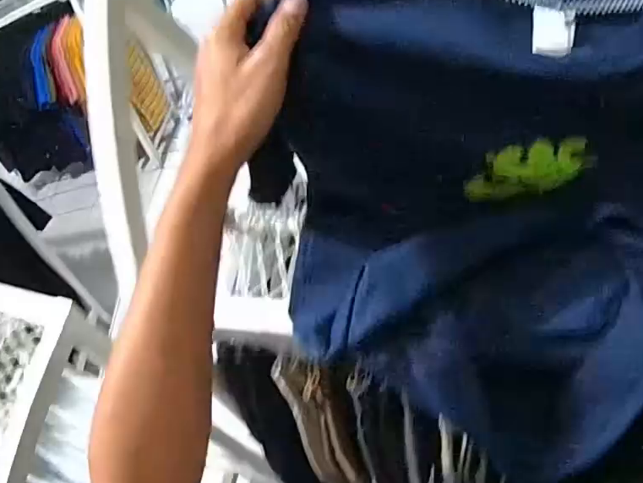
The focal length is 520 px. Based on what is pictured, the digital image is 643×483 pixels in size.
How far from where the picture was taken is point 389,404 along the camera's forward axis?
62.5 centimetres

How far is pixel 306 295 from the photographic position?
1.733 ft

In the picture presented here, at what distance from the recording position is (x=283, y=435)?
769 millimetres

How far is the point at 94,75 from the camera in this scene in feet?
1.62

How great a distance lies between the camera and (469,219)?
0.49m

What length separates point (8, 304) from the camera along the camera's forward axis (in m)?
0.75

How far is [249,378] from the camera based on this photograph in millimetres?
730

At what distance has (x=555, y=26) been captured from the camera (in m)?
0.34

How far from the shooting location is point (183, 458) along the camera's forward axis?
12.39 inches
